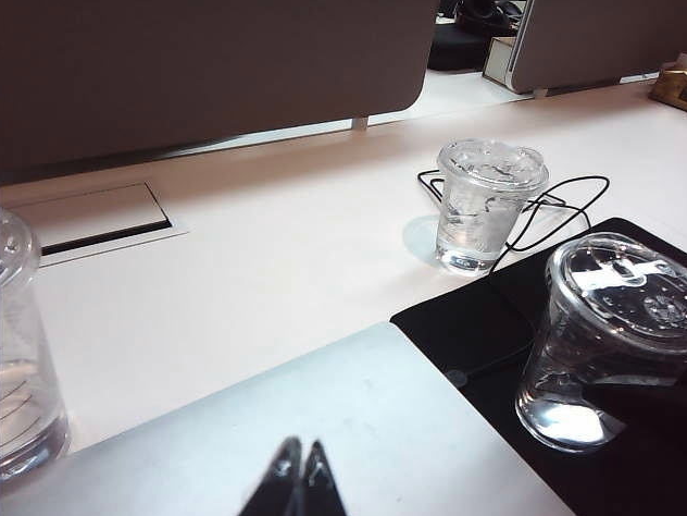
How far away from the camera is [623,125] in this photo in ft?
2.768

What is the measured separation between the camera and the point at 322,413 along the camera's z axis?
1.039 feet

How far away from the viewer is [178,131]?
577 millimetres

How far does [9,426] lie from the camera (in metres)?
0.249

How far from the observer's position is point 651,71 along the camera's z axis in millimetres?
1013

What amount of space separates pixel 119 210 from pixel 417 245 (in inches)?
12.06

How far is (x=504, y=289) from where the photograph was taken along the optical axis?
458 mm

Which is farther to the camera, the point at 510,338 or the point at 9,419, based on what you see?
the point at 510,338

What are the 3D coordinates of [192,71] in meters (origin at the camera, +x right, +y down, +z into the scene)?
(-0.163, -0.203, 0.543)

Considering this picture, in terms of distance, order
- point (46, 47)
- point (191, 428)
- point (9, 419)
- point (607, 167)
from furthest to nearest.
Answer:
point (607, 167)
point (46, 47)
point (191, 428)
point (9, 419)

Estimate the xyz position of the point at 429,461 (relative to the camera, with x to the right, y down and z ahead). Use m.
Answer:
(0.052, 0.123, 0.298)

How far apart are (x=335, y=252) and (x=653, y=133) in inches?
26.19

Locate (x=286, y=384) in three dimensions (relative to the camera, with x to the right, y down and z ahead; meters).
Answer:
(-0.038, 0.085, 0.332)

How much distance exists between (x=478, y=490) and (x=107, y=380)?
25.4 centimetres

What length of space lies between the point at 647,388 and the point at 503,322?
0.153 metres

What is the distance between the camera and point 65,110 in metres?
0.504

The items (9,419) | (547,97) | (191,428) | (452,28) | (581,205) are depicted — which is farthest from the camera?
(452,28)

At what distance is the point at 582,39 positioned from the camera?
0.855m

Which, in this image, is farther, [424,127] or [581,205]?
[424,127]

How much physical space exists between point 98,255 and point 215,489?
266mm

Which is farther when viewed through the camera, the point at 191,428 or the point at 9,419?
the point at 191,428

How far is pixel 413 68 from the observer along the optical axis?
69.8 centimetres

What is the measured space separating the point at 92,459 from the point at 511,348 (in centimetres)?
30.2
